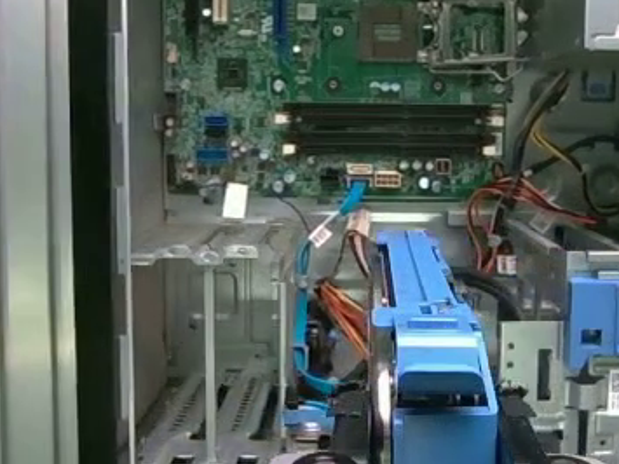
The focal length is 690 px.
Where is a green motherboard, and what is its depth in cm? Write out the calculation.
Pixel: (344, 20)
Edges: (166, 22), (518, 28)
Apparent size = √((518 − 166)² + (28 − 22)²) = 352 px
Actual size ≈ 24.4 cm
Depth = focal length × actual size / apparent size = 690 × 24.4 / 352 = 47.8 cm
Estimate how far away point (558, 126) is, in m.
0.51
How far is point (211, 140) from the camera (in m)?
0.49
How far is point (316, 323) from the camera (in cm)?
48.5
